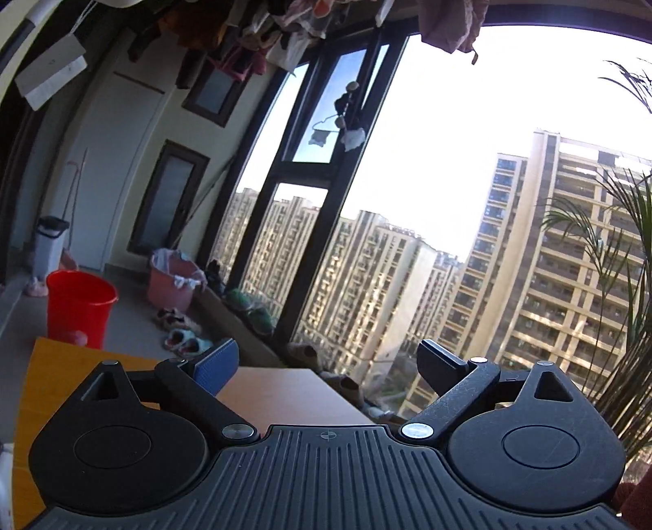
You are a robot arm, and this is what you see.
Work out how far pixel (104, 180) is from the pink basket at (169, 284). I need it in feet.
around 3.4 feet
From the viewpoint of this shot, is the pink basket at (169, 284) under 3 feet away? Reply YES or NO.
NO
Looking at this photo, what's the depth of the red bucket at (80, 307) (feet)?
around 2.7 feet
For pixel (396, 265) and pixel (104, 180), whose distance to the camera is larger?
pixel (104, 180)
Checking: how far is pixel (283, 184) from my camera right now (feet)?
around 6.6 feet
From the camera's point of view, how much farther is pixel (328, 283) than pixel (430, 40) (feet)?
around 2.4 feet
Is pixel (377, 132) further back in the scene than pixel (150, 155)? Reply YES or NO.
NO
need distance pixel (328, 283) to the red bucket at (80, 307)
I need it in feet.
around 3.8 feet
